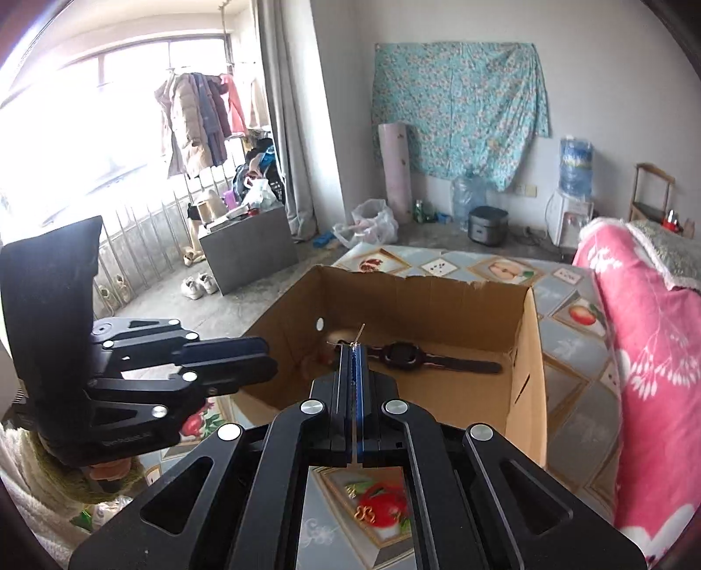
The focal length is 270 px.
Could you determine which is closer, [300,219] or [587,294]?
[587,294]

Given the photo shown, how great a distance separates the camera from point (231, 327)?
49.15 inches

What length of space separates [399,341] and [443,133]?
185.1cm

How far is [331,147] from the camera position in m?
1.589

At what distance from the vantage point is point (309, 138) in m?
1.618

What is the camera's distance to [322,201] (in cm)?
187.2

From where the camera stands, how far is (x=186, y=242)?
2.135 metres

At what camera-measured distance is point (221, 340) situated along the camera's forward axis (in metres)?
0.142

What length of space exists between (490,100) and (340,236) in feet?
4.725

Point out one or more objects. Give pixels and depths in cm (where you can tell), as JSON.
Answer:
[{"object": "tablecloth", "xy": [570, 347], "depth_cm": 30.0}, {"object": "black watch", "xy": [408, 355], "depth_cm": 34.0}, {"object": "thin gold chain", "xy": [358, 336]}, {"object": "open cardboard box", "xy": [528, 377], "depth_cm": 20.9}]

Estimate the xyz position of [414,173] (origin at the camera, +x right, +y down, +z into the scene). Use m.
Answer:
(0.444, -0.906, 1.964)

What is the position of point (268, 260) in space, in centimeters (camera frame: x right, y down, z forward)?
(-54.9, -17.1, 158.8)

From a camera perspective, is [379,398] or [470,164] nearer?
[379,398]

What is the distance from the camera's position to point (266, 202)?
1504 millimetres

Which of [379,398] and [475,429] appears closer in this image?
[475,429]

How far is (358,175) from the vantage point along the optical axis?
1.874 m

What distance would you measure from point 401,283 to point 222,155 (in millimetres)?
1981

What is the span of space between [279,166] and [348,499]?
1.895 m
